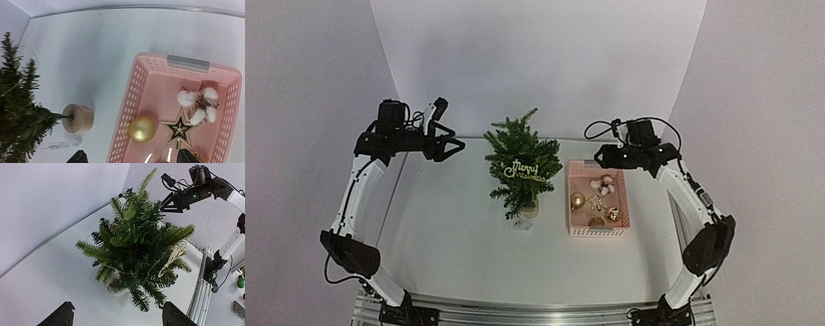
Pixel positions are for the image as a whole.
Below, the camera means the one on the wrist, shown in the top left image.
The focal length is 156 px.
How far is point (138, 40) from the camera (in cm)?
41.2
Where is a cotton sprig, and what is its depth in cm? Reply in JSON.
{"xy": [198, 104], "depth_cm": 31.0}
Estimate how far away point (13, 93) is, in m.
0.182
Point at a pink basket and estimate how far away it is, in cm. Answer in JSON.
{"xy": [129, 106], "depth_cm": 31.5}
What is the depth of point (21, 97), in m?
0.190
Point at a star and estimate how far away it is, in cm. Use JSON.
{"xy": [178, 130], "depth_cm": 31.6}
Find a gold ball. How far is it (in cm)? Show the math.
Pixel: (141, 128)
Endpoints: (136, 141), (147, 116)
Span in pixels = √((147 - 136)² + (141 - 116)²) = 27 px
Real span ≈ 5.6 cm
Distance from the camera = focal length × real span / span in pixels = 156 × 5.6 / 27 = 32.4 cm
